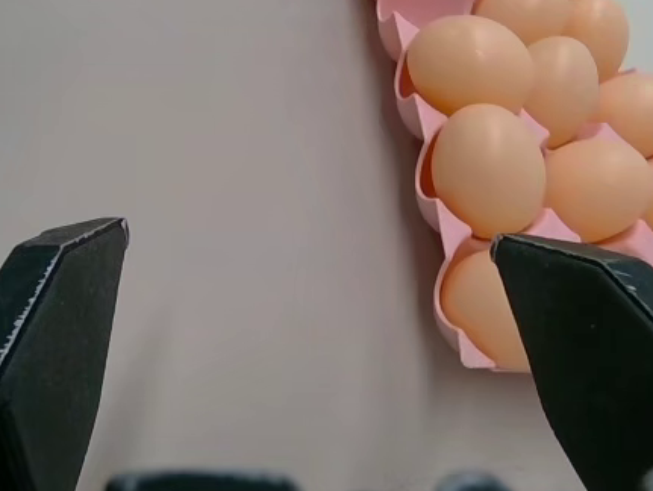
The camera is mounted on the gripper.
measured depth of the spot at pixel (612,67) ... 29.5 centimeters
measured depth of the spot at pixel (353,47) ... 28.0 centimeters
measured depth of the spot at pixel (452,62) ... 22.7 centimeters
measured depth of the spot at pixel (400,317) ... 22.0 centimeters
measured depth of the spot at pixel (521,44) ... 23.2 centimeters
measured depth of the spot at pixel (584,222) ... 23.2 centimeters
